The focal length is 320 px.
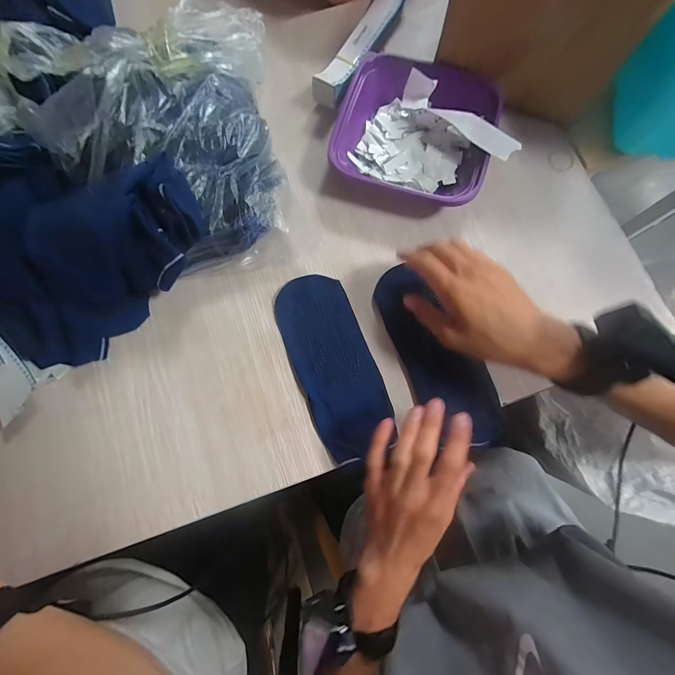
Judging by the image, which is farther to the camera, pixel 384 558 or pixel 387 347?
pixel 387 347

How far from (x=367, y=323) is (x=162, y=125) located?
304mm

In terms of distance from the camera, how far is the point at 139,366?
36.7cm

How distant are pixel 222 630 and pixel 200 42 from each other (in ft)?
2.531

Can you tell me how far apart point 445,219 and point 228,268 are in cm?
27.7

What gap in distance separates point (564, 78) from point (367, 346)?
0.391m

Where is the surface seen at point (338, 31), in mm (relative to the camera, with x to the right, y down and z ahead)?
(2, -439, 460)

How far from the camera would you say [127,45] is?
1.146 ft

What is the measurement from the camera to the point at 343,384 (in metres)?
0.355

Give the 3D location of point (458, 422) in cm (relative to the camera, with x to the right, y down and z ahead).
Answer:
(10.9, 7.6, 28.9)

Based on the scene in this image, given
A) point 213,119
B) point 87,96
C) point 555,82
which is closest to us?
point 87,96

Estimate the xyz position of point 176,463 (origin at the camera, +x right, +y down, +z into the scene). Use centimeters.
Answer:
(-17.3, 13.6, 34.4)

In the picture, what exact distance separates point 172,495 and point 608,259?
563 mm

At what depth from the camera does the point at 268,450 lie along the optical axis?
1.130 ft

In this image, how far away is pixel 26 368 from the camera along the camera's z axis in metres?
0.355

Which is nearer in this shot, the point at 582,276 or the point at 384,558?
the point at 384,558

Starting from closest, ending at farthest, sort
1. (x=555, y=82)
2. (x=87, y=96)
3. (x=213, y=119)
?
1. (x=87, y=96)
2. (x=213, y=119)
3. (x=555, y=82)

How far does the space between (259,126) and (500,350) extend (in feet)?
1.134

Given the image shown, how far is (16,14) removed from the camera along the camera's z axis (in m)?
0.425

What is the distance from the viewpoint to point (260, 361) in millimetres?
366

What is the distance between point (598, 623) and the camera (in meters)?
0.270

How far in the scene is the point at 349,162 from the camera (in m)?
0.389
